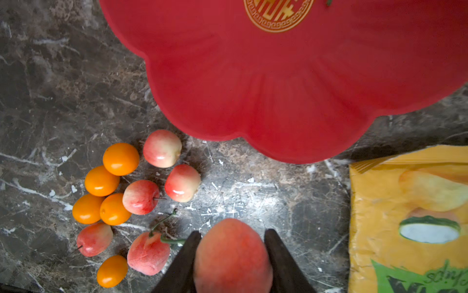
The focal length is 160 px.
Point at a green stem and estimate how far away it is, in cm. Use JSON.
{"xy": [174, 212], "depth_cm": 19.9}
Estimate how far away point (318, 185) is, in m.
0.169
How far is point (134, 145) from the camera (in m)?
0.193
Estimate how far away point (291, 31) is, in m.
0.144
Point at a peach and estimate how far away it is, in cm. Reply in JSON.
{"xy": [231, 266], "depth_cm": 6.7}
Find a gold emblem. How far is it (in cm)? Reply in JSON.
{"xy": [275, 15], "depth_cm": 14.4}
